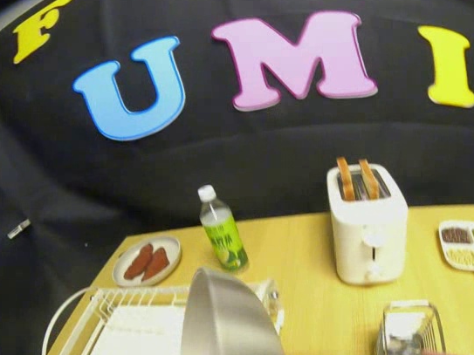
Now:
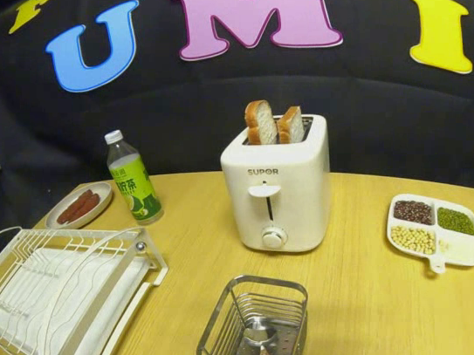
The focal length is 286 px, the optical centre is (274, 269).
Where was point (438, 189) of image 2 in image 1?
[465, 212]
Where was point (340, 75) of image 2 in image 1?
[376, 120]
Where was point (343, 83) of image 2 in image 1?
[380, 127]
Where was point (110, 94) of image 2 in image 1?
[157, 142]
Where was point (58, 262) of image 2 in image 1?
[153, 318]
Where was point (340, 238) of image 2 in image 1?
[412, 265]
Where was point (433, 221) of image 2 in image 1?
[471, 240]
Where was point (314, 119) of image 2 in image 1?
[379, 170]
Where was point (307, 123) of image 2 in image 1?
[377, 175]
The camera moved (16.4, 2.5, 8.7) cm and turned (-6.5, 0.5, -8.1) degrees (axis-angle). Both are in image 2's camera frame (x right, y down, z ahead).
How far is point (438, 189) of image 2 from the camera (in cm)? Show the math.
Same point in image 1: (465, 212)
Lens distortion: too large to triangulate
Depth ≈ 47.7 cm
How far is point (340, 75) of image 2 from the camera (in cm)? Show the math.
Same point in image 1: (376, 120)
Lens distortion: too large to triangulate
Depth ≈ 44.1 cm
